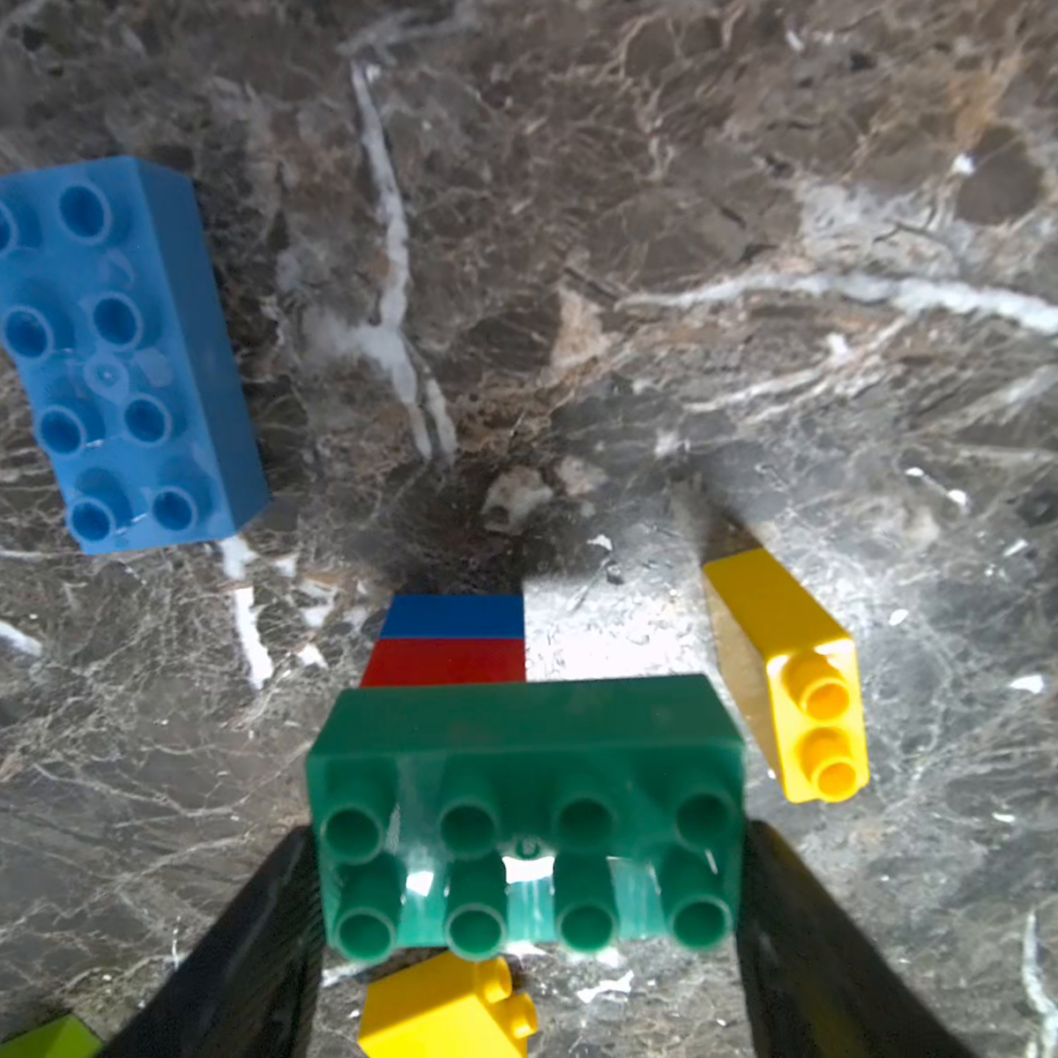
Measured point to point, the dark green brick @ (x=523, y=809) and the blue brick @ (x=87, y=244) are 0.108 meters apart.
The overall length of the dark green brick @ (x=523, y=809) works out to 0.058 meters.
